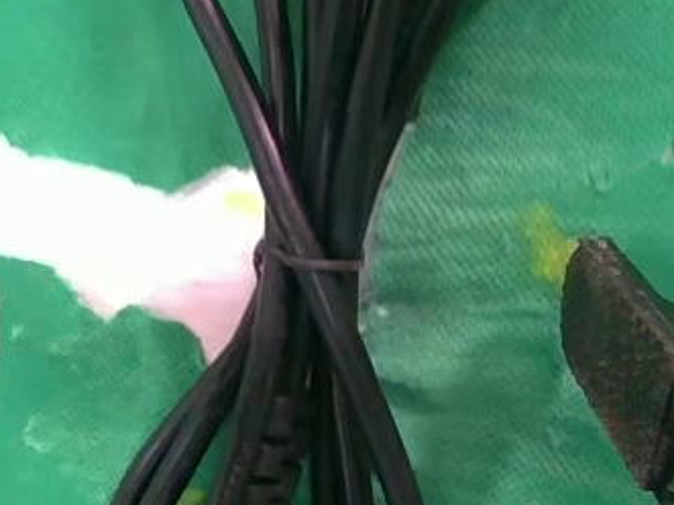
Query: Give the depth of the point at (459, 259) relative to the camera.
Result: ~17.7 cm
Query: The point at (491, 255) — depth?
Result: ~17.7 cm
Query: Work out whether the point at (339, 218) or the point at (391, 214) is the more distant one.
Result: The point at (391, 214)
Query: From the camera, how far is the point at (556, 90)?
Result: ~17.6 cm
